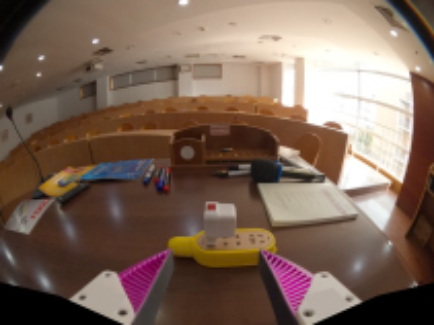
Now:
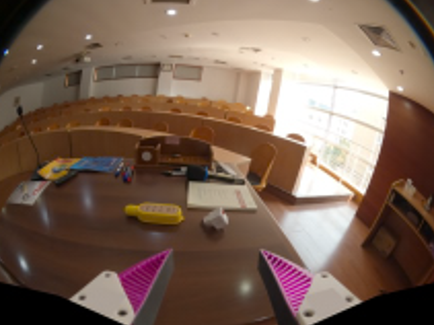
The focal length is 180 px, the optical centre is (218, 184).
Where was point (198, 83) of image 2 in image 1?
[219, 81]
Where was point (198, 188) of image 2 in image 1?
[276, 192]
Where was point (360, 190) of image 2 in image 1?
[397, 177]
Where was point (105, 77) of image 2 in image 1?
[122, 85]
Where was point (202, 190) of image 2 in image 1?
[283, 195]
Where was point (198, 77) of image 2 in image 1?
[219, 74]
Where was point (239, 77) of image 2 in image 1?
[260, 70]
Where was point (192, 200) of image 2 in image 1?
[276, 214]
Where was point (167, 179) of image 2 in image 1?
[221, 183]
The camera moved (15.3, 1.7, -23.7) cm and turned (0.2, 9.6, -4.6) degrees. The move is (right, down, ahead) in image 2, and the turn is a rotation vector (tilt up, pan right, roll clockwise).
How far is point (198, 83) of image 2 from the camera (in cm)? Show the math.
In image 1: (219, 81)
Lens distortion: too large to triangulate
Depth by eye ≈ 643.9 cm
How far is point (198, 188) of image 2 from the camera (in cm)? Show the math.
In image 1: (276, 192)
Lens distortion: small
Corrected for the turn = (276, 192) rotated by (-0.2, -9.6, 4.6) degrees = (243, 196)
Disparity in x = 243 - 198 = 45 px
Pixels from centre = 243 - 218 = 25 px
Depth = (focal length × move right - pixels from centre × move ahead) / disparity = (180 × 15.3 - 25 × (-23.7)) / 45 = (2754 - (-592.5)) / 45 = 3346.5 / 45 = 74.4 cm
